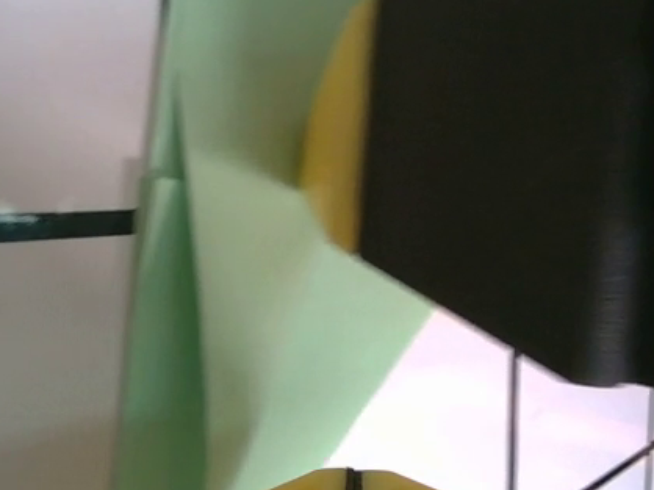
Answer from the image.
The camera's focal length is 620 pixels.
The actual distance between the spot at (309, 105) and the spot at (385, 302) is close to 0.046 m.
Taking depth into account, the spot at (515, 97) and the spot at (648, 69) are 0.013 m apart.
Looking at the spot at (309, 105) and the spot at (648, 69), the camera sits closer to the spot at (648, 69).
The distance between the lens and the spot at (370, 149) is 0.084 m.
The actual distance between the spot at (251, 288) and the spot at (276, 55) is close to 0.043 m.
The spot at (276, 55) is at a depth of 0.115 m.
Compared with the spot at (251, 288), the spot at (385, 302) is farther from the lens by 0.023 m.
